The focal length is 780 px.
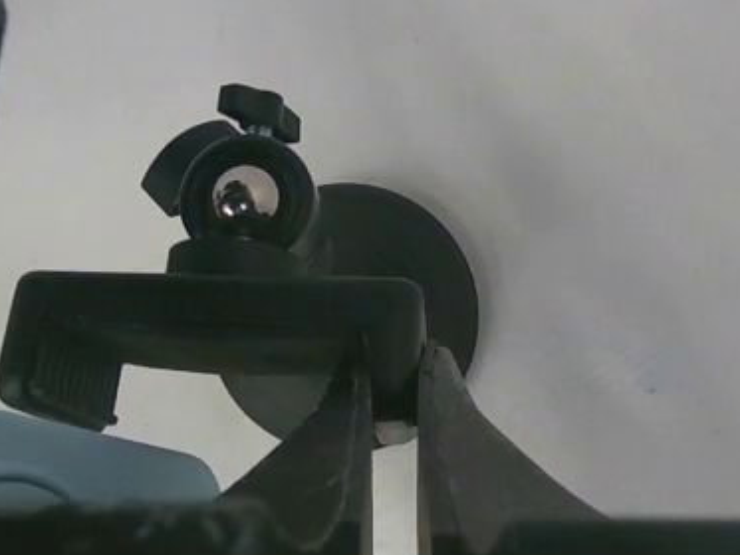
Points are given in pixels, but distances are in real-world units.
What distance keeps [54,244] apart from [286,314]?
0.305 metres

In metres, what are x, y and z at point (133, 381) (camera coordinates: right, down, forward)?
(-0.111, 0.049, 0.370)

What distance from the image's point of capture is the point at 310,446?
9.8cm

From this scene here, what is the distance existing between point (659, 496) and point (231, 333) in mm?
214

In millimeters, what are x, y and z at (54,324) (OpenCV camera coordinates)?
(-56, 8, 141)

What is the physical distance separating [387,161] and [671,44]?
0.131 meters

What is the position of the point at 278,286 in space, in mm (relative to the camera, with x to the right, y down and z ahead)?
(-16, 2, 135)

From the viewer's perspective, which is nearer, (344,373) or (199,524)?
(199,524)

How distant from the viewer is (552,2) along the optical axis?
0.340m

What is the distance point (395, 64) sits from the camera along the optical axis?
35.9 centimetres

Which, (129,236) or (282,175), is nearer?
(282,175)

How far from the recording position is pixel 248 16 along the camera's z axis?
0.390 m

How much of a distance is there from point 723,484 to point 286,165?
0.218m

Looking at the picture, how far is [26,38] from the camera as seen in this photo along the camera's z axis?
436 millimetres

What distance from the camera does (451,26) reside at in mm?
353

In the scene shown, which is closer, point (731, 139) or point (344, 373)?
point (344, 373)

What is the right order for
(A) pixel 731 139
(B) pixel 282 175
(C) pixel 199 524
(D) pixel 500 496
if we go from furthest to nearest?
(A) pixel 731 139 → (B) pixel 282 175 → (D) pixel 500 496 → (C) pixel 199 524

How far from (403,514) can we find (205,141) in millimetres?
204

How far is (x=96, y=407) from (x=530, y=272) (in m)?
0.206

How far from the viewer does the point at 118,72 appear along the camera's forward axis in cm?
41.0

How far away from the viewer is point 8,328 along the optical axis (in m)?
0.139

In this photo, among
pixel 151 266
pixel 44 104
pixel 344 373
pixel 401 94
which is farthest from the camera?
pixel 44 104

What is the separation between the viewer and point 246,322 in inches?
5.29
